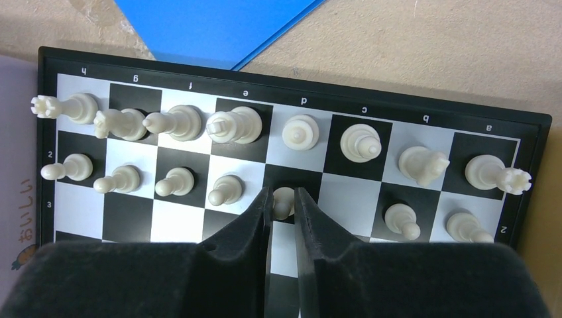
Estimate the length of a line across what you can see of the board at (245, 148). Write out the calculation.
True size ≈ 28.0 cm
Edge pixels: (38, 146), (542, 153)
Apparent size = √((542 - 38)² + (153 - 146)²) = 504 px
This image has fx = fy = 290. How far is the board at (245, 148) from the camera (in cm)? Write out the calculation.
Distance = focal length · true size / apparent size = 290 · 28.0 / 504 = 16.1 cm
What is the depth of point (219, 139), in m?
0.120
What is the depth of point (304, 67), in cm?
16.6
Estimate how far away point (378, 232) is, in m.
0.157
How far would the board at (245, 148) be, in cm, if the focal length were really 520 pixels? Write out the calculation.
Distance = focal length · true size / apparent size = 520 · 28.0 / 504 = 28.9 cm
